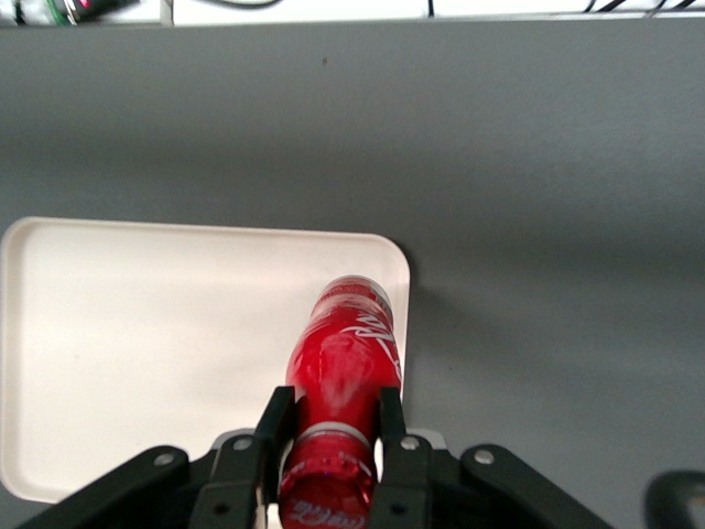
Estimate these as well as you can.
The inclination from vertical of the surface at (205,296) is 90 deg.
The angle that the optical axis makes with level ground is 82 deg.
